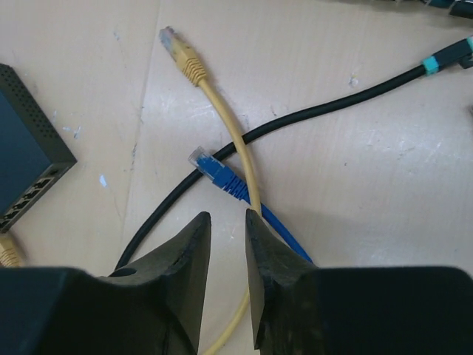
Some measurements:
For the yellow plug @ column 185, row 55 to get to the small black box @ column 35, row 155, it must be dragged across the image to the left.
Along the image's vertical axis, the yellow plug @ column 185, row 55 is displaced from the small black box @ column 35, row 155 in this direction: up.
